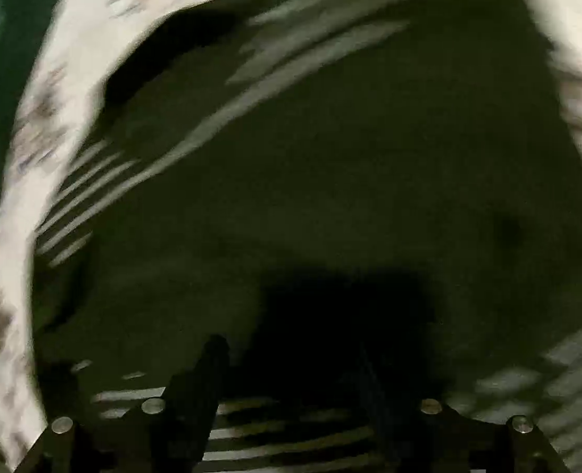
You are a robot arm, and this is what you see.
Question: For this image, determine the depth of pixel (x=164, y=140). Round it.
Answer: 17 cm

Question: At what distance from the camera does pixel (x=86, y=254) appear? Round it.
Answer: 19 cm

Question: Estimate depth: pixel (x=135, y=101). Round it.
Answer: 19 cm

Question: Give the depth of pixel (x=410, y=124) relative to the camera. Round it.
Answer: 13 cm

Question: What's the range from the camera to pixel (x=221, y=164)? Round it.
Answer: 16 cm

